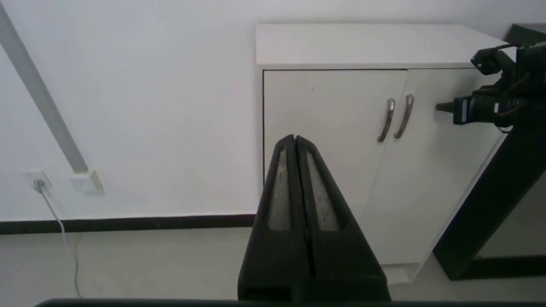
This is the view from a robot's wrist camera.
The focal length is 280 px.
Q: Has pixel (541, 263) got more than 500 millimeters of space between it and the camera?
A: yep
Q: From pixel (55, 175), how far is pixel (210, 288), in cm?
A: 71.8
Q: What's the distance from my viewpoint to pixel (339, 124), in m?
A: 0.569
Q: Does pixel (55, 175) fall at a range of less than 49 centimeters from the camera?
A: nope
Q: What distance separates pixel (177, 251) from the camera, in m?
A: 1.153
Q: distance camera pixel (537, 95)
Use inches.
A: 15.3
